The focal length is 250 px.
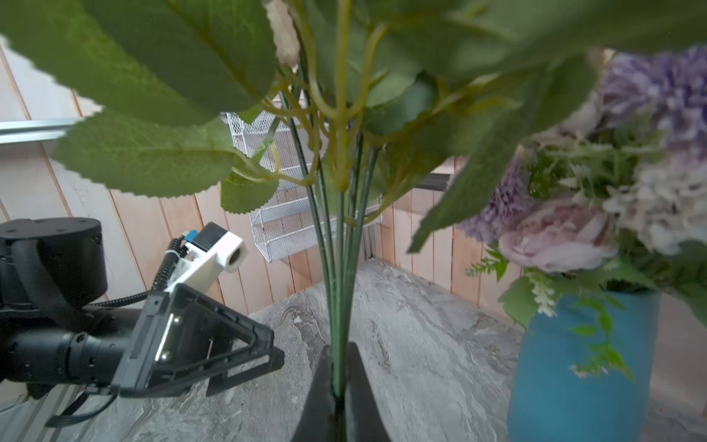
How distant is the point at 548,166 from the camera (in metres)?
0.156

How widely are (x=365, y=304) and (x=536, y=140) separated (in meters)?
0.478

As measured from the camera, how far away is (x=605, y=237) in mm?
130

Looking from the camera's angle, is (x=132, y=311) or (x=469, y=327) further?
(x=469, y=327)

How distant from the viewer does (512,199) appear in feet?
0.519

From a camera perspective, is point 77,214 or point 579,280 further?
point 77,214

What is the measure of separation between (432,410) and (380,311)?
0.213 meters

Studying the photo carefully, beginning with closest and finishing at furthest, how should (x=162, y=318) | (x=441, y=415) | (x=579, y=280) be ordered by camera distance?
(x=579, y=280) < (x=162, y=318) < (x=441, y=415)

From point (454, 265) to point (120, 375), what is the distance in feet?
1.923

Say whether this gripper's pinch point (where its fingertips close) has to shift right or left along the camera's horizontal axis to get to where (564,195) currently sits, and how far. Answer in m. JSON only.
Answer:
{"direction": "right", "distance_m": 0.142}

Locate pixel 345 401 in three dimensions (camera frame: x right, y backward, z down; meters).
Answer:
(0.003, -0.065, 0.046)

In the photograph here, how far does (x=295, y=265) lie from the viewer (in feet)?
2.340

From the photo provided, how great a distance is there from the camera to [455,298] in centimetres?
54.5

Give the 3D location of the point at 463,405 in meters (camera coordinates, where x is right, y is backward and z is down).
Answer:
(0.175, -0.337, 0.242)

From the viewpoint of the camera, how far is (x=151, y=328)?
167 millimetres

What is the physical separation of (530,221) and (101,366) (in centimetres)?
32.1

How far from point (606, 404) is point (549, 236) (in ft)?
0.569

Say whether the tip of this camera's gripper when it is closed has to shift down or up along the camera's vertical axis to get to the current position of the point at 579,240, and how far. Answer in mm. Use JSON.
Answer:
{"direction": "up", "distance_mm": 38}

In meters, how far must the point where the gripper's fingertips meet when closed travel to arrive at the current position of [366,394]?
0.030

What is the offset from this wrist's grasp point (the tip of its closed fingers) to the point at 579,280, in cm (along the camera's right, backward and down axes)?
(14.4, -5.0, -1.5)

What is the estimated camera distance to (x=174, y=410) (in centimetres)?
39.1

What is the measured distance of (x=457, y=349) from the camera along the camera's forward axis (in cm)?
42.2

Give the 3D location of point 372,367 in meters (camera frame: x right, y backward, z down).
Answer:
(0.060, -0.413, 0.237)

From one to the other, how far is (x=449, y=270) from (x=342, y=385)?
587mm

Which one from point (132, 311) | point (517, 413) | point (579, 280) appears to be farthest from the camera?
point (517, 413)

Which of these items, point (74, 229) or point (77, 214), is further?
point (77, 214)

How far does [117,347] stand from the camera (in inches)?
7.51
